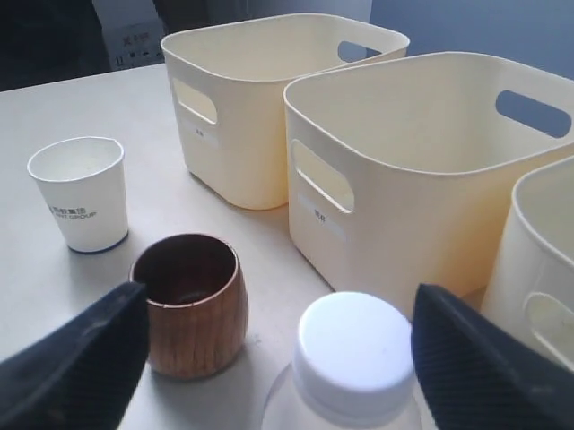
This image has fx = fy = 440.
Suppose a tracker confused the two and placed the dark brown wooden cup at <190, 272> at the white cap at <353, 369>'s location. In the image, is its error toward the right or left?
Right.
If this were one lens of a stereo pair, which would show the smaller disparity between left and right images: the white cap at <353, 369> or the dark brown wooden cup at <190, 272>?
The dark brown wooden cup.
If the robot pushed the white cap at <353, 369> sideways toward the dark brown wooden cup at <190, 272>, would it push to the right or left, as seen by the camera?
Left.
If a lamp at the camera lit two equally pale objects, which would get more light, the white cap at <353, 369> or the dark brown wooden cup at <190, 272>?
The white cap.
